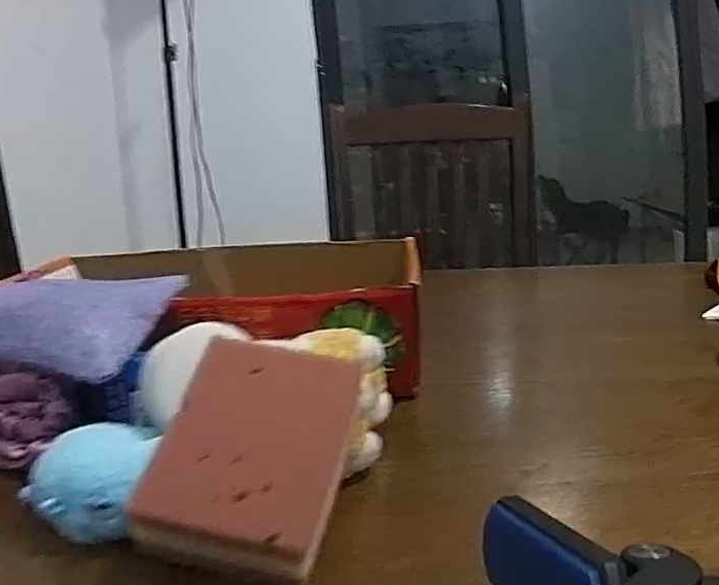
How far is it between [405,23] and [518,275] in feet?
5.161

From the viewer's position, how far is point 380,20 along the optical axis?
220.6 centimetres

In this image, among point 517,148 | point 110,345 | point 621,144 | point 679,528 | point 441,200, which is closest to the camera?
point 679,528

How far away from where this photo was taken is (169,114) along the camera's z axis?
6.478ft

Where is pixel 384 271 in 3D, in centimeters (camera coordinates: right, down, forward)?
(2.2, -1.9, 68.1)

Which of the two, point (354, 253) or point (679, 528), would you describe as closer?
point (679, 528)

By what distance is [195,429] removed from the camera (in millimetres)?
292

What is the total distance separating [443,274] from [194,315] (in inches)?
18.06

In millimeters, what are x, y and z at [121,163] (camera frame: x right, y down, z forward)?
(-688, -384, 2147)

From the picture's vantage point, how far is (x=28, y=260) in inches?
60.88

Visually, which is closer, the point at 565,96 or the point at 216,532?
the point at 216,532

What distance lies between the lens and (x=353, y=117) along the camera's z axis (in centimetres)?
148.7

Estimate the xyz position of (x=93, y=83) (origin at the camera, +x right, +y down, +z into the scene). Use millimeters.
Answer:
(-717, -582, 1960)

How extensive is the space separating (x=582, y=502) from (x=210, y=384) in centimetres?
17.3

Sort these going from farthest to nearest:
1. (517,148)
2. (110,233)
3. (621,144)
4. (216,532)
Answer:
1. (621,144)
2. (110,233)
3. (517,148)
4. (216,532)

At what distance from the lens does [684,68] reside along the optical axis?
2146 mm

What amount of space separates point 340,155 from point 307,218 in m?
0.696

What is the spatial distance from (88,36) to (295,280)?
1.585 meters

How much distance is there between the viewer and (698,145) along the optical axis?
218.2 centimetres

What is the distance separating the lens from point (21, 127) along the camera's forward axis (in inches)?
59.94

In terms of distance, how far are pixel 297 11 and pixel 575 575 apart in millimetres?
2161

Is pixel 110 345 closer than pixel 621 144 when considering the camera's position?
Yes

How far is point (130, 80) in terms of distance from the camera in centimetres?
210.0
